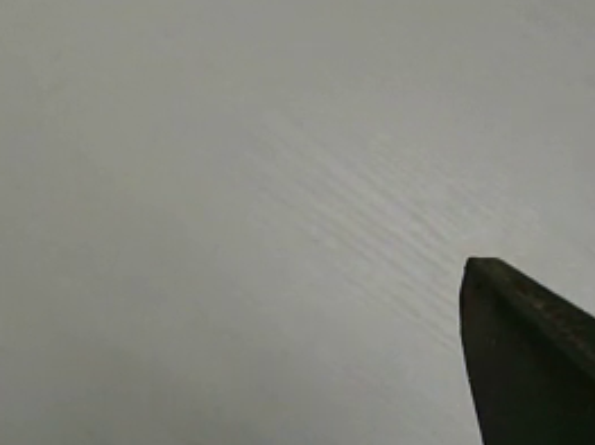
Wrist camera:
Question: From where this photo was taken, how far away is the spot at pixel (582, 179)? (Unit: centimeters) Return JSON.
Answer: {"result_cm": 31.2}

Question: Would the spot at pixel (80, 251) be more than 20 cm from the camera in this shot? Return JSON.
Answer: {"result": true}

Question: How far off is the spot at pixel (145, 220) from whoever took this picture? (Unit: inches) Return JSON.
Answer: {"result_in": 11.9}

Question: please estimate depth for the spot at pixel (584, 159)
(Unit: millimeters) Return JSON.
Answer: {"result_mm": 314}

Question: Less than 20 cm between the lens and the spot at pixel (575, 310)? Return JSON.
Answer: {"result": true}

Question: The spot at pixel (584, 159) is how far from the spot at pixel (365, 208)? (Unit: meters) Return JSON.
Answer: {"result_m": 0.079}

